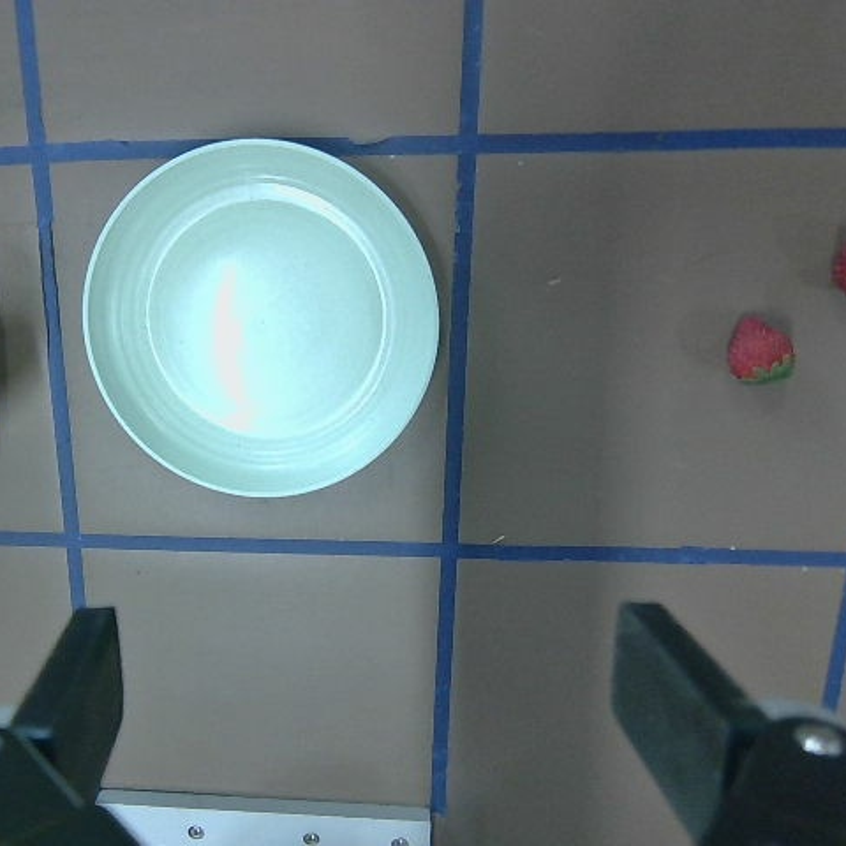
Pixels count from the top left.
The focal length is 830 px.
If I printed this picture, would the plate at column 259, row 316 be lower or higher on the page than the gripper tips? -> Higher.
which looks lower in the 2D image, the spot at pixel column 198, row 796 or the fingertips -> The spot at pixel column 198, row 796.
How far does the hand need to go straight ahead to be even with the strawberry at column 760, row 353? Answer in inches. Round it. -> 11
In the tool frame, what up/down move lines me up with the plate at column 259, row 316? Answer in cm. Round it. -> up by 3
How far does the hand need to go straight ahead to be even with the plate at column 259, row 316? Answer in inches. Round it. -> 13
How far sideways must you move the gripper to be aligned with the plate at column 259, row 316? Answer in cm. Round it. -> left by 5
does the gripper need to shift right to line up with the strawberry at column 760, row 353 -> Yes.
